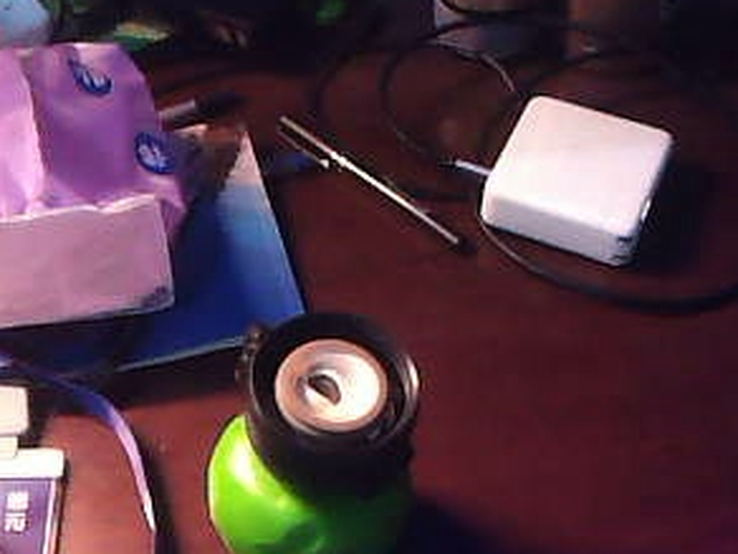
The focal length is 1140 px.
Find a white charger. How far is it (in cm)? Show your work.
Pixel: (572, 185)
Edge pixels: (500, 153), (649, 201)
Apparent size = sqrt((649 - 500)^2 + (201 - 153)^2) = 157 px
Actual size ≈ 7.9 cm
Distance = focal length * actual size / apparent size = 1140 * 7.9 / 157 = 57.4 cm
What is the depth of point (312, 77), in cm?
67.8
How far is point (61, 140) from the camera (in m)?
0.52
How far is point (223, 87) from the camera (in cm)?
67.2
